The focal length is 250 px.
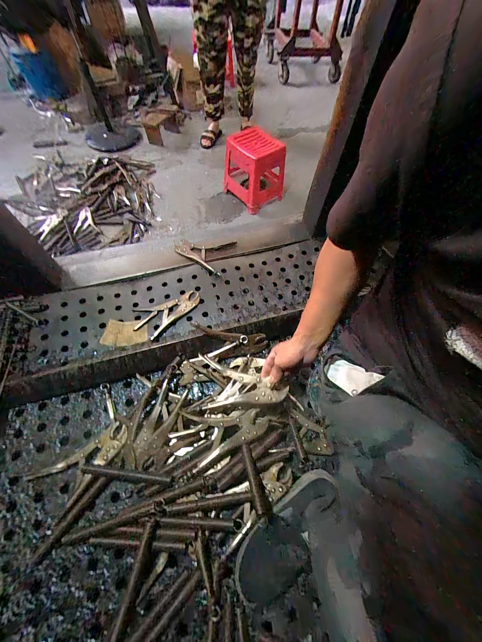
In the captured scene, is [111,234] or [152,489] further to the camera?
[111,234]

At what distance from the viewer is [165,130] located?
184.5 cm

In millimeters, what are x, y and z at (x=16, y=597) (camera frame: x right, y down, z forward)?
(-424, 524, 469)

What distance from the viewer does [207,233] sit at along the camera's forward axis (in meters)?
1.420

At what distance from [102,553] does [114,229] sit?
1348 millimetres

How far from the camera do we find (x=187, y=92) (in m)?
2.006

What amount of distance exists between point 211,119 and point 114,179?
89.3cm

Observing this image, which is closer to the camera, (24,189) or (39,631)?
(39,631)

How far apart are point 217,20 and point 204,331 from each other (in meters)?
1.899

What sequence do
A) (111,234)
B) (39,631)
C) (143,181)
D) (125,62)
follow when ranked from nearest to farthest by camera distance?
1. (39,631)
2. (111,234)
3. (143,181)
4. (125,62)

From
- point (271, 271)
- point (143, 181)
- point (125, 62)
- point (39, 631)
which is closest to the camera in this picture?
point (39, 631)

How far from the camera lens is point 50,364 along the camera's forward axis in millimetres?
686

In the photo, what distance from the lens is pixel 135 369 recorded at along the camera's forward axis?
0.668m

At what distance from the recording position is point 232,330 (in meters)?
0.693

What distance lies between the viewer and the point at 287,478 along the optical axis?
554mm

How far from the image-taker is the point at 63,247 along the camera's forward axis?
1250 millimetres

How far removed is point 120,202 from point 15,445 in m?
1.279

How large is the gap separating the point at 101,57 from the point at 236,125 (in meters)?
1.061

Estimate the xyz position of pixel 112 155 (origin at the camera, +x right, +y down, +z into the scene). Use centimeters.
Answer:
(-82.5, -106.1, 162.7)

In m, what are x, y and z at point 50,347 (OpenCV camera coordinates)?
(-0.535, 0.077, 0.707)

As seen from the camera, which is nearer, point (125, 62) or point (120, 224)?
point (120, 224)

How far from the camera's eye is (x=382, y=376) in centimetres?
34.6

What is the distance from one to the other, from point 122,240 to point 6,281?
653 millimetres
